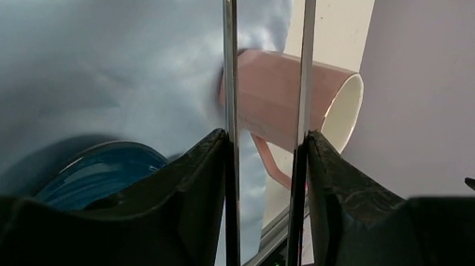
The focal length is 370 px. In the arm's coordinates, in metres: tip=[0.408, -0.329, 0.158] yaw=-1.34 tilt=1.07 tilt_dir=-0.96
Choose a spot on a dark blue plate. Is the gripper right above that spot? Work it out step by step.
Dark blue plate: at (113, 165)
Going straight down, the gripper lands at: (73, 64)
Error right in the image ≈ -0.007 m, after correcting for the viewing angle (in raw pixels, the point is right of the landing spot)
Error up in the image ≈ -0.061 m
Image right, in the arm's axes = (cos(yaw), sin(yaw)) = (cos(-1.34), sin(-1.34)) = (0.229, -0.973)
Image up, in the arm's axes = (-sin(yaw), cos(yaw)) = (0.973, 0.229)
Move = error right × image right + error up × image up = -0.007 × (0.229, -0.973) + (-0.061) × (0.973, 0.229) = (-0.061, -0.007) m
New position = tip + move = (0.408, -0.329) + (-0.061, -0.007) = (0.347, -0.336) m
Length of the move = √((-0.061)² + (-0.007)²) = 0.061 m
Lined up (within 0.02 m)? 0.061 ≥ 0.02, so no
